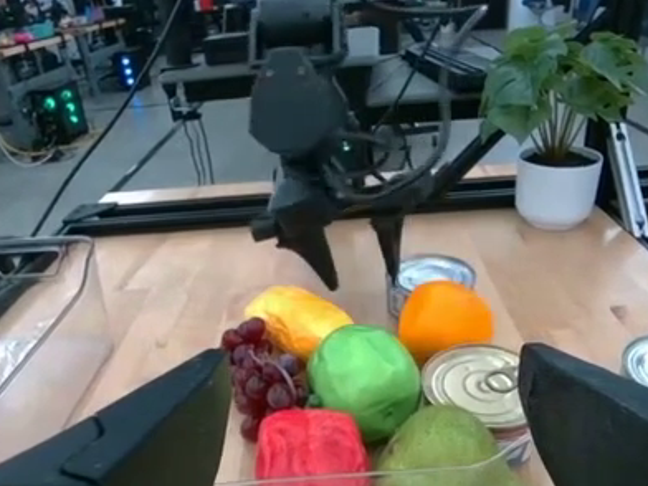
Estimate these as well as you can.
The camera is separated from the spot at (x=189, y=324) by 532 mm.
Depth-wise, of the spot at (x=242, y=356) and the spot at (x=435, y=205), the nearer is the spot at (x=242, y=356).
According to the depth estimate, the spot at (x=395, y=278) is 525 mm from the camera.
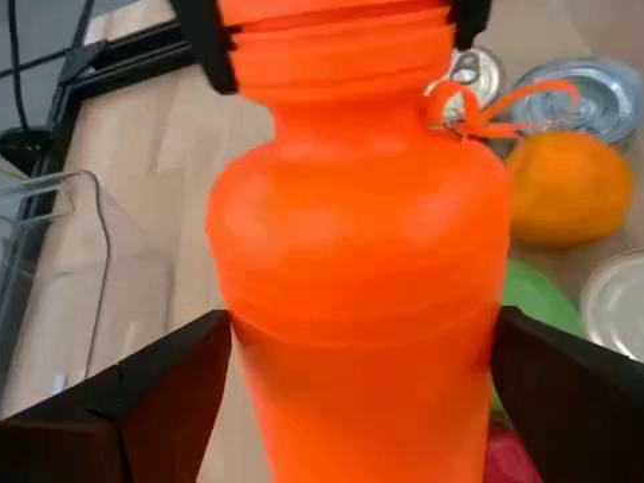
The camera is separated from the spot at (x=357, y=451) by 99 mm.
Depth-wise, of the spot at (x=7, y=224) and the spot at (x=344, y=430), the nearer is the spot at (x=344, y=430).
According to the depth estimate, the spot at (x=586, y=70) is 305 mm from the camera.
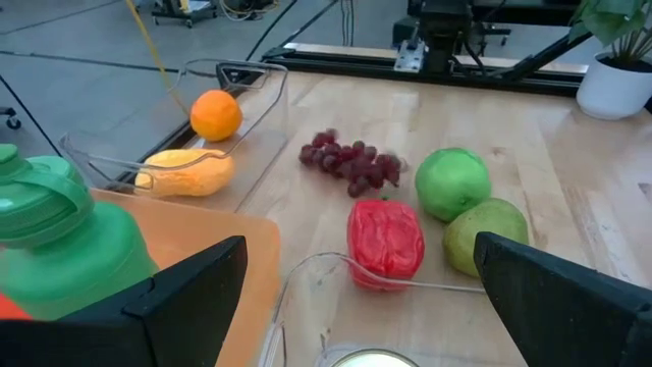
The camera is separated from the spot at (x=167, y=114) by 507 mm.
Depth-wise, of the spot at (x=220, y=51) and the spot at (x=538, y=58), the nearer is the spot at (x=538, y=58).
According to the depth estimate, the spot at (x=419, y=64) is 677 mm from the camera.
